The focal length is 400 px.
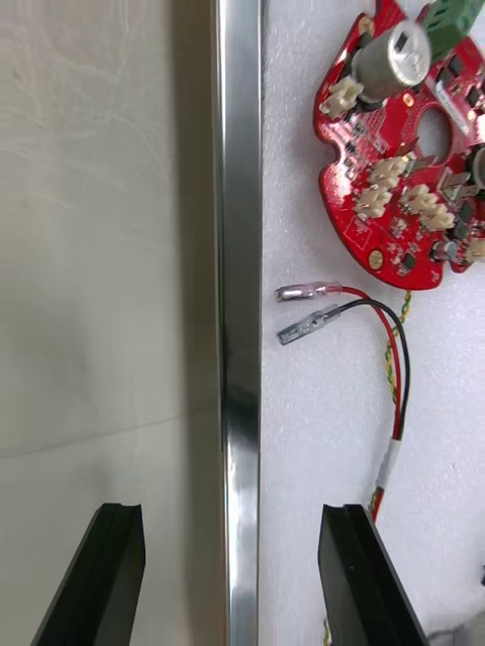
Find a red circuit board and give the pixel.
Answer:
(405, 171)

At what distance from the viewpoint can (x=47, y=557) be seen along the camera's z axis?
5.24 inches

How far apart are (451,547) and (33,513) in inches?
8.33

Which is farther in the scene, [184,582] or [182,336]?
[184,582]

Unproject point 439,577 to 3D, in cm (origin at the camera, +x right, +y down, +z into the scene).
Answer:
(11.3, 14.1, 21.8)

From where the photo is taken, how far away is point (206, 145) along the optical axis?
0.12 m

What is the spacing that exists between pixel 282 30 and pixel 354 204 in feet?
0.19

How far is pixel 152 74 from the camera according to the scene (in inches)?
4.38

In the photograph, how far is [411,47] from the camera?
0.11 m

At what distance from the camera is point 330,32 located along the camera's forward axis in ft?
0.41

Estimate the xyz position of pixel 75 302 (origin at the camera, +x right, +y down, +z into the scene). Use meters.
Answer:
(-0.047, -0.006, 0.118)

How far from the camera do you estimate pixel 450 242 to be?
0.14 meters

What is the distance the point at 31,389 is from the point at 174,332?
0.05 metres

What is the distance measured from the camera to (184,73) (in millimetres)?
114

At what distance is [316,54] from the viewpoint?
0.13 metres

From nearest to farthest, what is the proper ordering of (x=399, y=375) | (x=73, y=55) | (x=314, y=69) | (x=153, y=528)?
(x=73, y=55)
(x=314, y=69)
(x=153, y=528)
(x=399, y=375)

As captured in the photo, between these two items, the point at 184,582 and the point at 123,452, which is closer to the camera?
the point at 123,452

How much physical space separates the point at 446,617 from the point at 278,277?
9.19 inches
